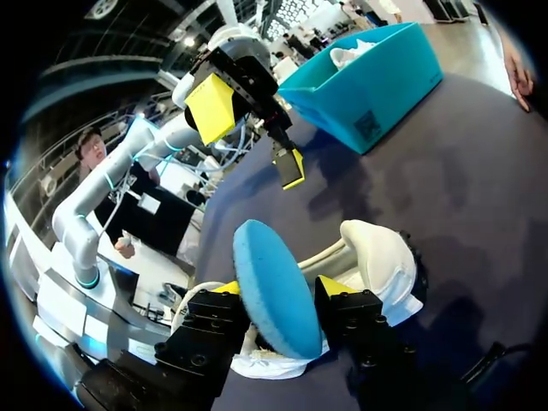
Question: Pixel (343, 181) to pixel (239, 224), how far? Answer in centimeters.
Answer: 32.5cm

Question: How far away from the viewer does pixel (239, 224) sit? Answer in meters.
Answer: 0.502m

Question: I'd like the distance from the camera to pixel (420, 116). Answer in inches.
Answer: 8.6in

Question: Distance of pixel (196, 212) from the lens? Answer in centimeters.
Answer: 99.5cm

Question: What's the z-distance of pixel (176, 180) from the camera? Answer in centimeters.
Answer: 335.3cm

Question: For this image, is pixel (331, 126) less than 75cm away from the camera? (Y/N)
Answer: Y

